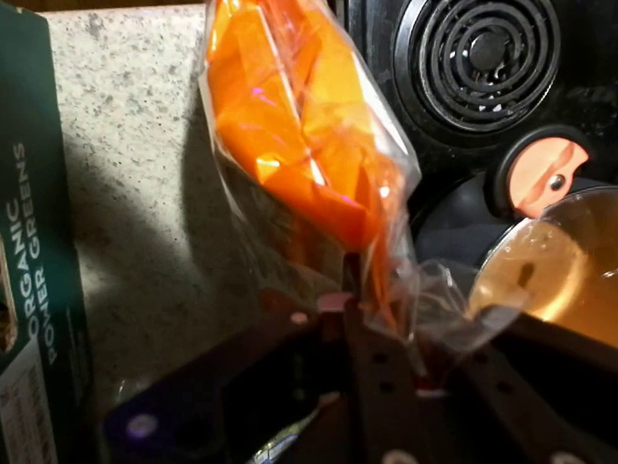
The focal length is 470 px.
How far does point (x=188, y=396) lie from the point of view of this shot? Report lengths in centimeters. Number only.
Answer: 9.1
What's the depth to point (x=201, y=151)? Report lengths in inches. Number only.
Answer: 19.9
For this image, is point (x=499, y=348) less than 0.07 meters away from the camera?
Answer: no
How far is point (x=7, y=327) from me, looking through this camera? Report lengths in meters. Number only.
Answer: 0.323
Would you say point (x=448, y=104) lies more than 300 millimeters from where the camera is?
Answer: yes
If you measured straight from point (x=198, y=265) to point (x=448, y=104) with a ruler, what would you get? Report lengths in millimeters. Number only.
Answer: 326
